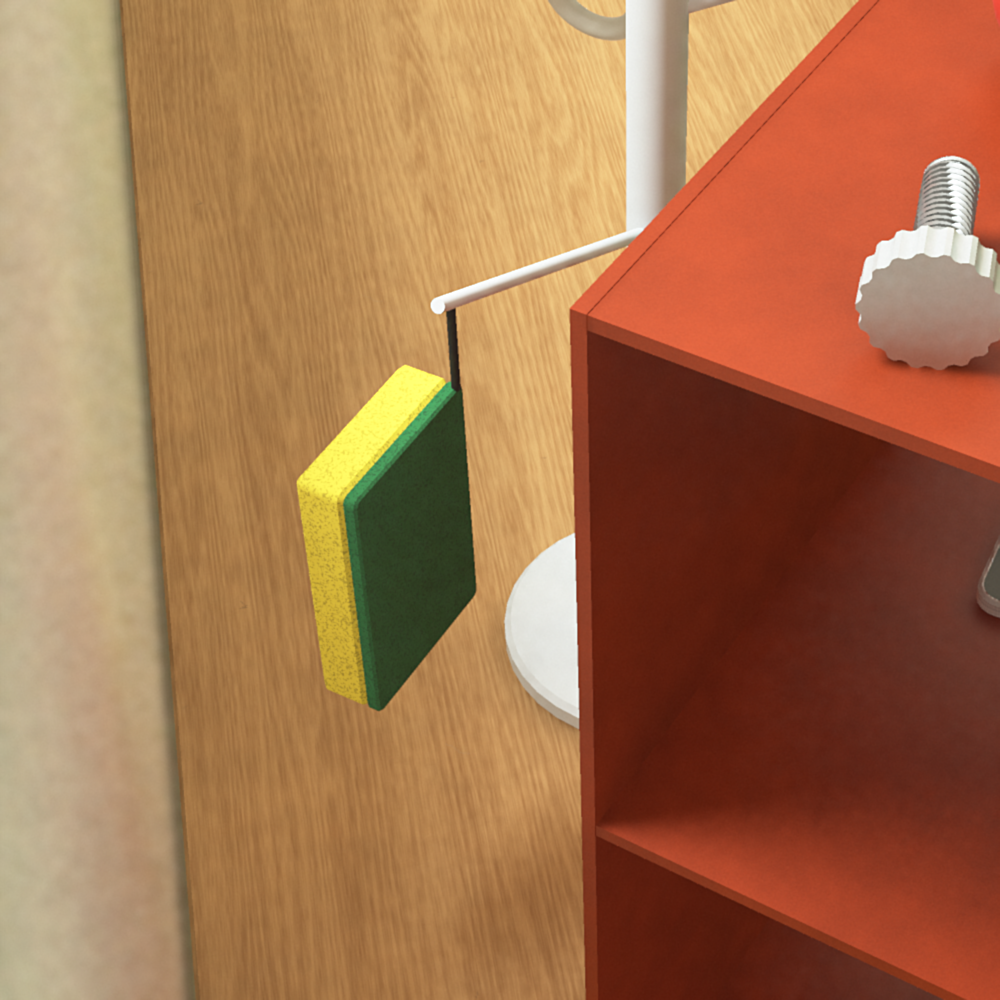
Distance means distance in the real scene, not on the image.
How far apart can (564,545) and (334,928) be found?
0.246 meters

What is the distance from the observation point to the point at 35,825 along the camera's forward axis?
59.8 centimetres

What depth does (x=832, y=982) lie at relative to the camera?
101.3cm

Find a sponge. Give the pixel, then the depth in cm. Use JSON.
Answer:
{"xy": [389, 536], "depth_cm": 87.3}

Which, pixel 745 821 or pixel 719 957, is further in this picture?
pixel 719 957

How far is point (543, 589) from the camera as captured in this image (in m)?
1.175

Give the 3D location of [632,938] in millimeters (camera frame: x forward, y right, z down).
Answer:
(878, 49, 162)

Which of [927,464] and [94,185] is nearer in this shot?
[927,464]

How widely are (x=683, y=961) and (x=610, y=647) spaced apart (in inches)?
9.54

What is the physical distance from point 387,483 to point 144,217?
0.624m

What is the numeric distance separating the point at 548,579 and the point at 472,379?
0.573ft

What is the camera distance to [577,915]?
1.050 metres

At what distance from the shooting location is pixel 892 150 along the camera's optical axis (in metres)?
0.694

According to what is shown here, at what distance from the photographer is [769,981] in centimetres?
101.4

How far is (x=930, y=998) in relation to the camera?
1005mm

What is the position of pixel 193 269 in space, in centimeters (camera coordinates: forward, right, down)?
(139.4, -18.0, -13.5)

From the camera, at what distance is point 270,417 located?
1297mm

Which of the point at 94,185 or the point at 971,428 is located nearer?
the point at 971,428
